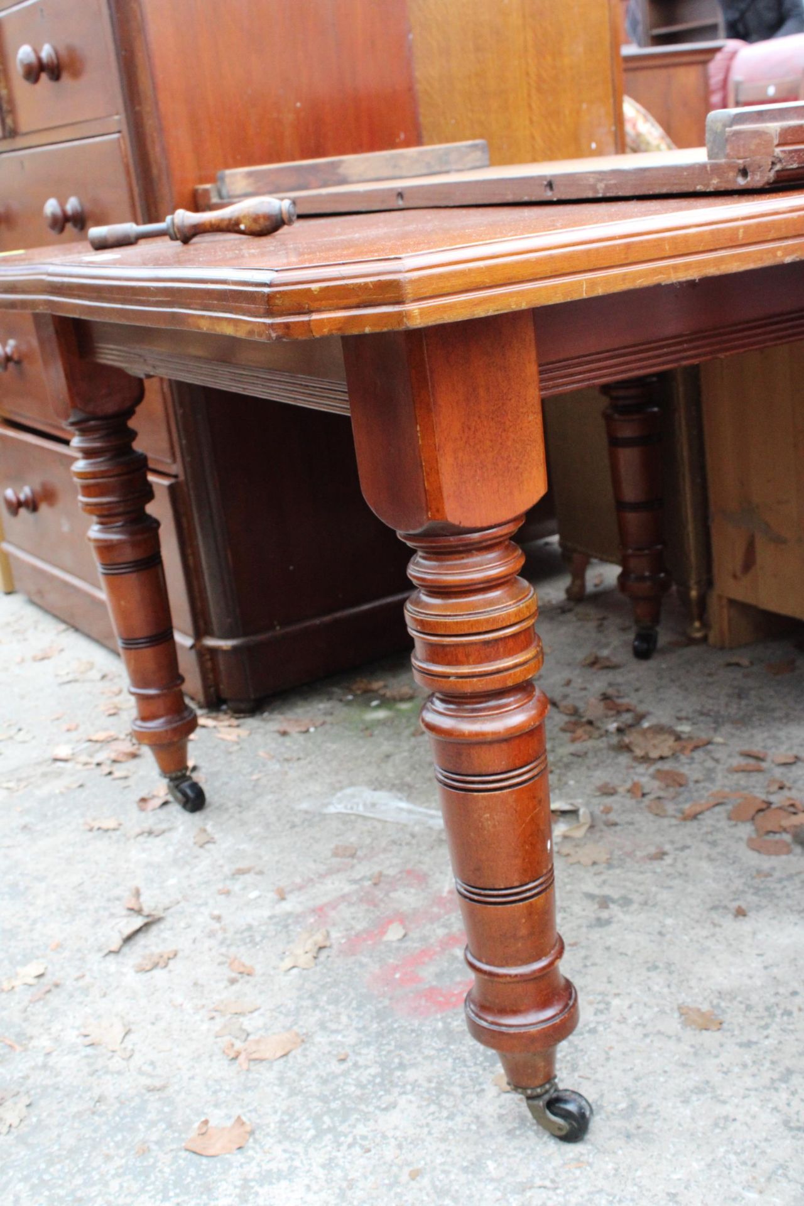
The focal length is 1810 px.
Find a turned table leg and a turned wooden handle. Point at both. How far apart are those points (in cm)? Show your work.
Turned table leg: at (476, 655), depth ≈ 152.0 cm
Turned wooden handle: at (234, 218), depth ≈ 164.9 cm
Gap in the image plane ≈ 44.8 cm
Depth gap = 164.9 - 152.0 = 12.9 cm
Total distance = √(gap in the image plane² + depth gap²) = √(44.8² + 12.9²) = 46.6 cm
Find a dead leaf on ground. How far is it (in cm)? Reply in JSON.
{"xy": [264, 1048], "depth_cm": 183.1}
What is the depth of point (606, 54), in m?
2.735
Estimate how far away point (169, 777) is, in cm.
237.4
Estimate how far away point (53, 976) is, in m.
2.009
